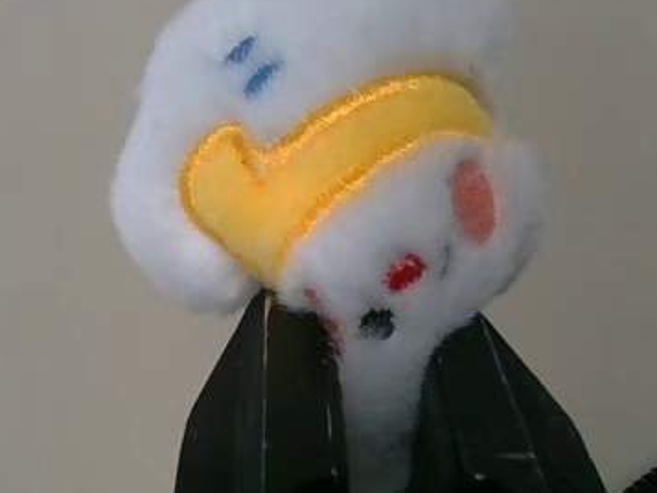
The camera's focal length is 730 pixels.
From the camera, how far is the plush charm at [324, 138]? Tell me briefly. The camera is 2.8 in from the plush charm at [324, 138].
Can you measure point [337, 418] to the plush charm at [324, 138]? Tell me briefly. Estimated: 1.0 in.
In terms of depth, which comes first from the camera: point [155, 96] or point [337, 418]? Tell me briefly. Point [337, 418] is closer.
how far between point [308, 168] and point [155, 96]
Tell me briefly. Estimated: 1.0 in.
